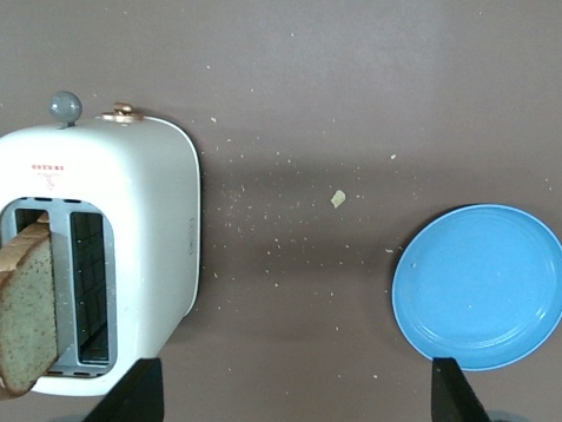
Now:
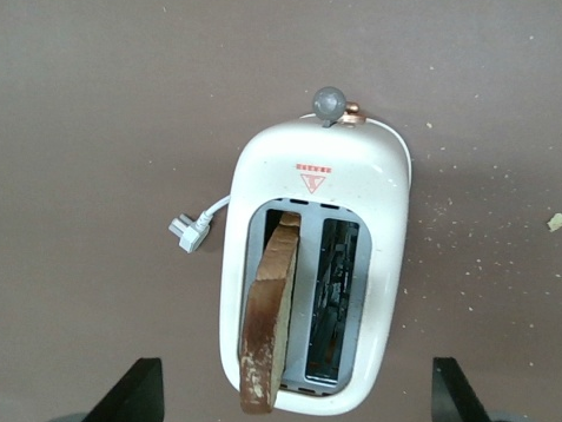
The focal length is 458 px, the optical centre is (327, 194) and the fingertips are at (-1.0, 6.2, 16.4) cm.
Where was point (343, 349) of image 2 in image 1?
[109, 331]
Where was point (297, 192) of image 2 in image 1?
[38, 190]
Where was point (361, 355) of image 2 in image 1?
[122, 334]
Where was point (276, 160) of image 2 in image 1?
[12, 163]
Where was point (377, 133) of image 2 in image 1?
[125, 131]
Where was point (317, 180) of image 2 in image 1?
[53, 178]
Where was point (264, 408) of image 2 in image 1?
[3, 392]
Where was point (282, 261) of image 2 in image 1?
[14, 254]
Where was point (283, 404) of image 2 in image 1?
[45, 388]
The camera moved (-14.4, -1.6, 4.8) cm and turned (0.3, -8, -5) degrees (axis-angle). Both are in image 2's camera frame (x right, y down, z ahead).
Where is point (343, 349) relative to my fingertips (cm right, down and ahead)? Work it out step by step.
Match in image 1: (109, 331)
Lens distortion: small
Corrected for the turn = (109, 331) rotated by (-0.3, 8, 5) degrees = (172, 310)
Parallax in x = 172 - 343 = -171 px
Pixels from centre = 172 - 327 = -155 px
Depth = (focal length * move right - pixels from centre * move ahead) / parallax = (458 * (-14.4) - (-155) * 4.8) / (-171) = (-6595.2 - (-744)) / (-171) = -5851.2 / (-171) = 34.2 cm
Right of the camera = (x - centre x) * depth / focal length = (343 - 327) * 34.2 / 458 = 1.2 cm
Down from the camera = (y - centre y) * depth / focal length = (349 - 194) * 34.2 / 458 = 11.6 cm
Offset = (right, down, depth) - fingertips = (1.2, 11.6, 34.2) - (-1.0, 6.2, 16.4) = (2.2, 5.4, 17.8) cm
Would closing now pinch that exact spot? no
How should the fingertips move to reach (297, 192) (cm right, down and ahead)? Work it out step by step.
Match in image 1: (38, 190)
Lens distortion: small
Corrected for the turn = (38, 190) rotated by (-0.3, 8, 5) degrees = (122, 172)
Parallax in x = 122 - 297 = -175 px
Pixels from centre = 122 - 327 = -205 px
Depth = (focal length * move right - pixels from centre * move ahead) / parallax = (458 * (-14.4) - (-205) * 4.8) / (-175) = (-6595.2 - (-984)) / (-175) = -5611.2 / (-175) = 32.1 cm
Right of the camera = (x - centre x) * depth / focal length = (297 - 327) * 32.1 / 458 = -2.1 cm
Down from the camera = (y - centre y) * depth / focal length = (192 - 194) * 32.1 / 458 = -0.1 cm
Offset = (right, down, depth) - fingertips = (-2.1, -0.1, 32.1) - (-1.0, 6.2, 16.4) = (-1.1, -6.3, 15.7) cm
Would closing now pinch that exact spot? no
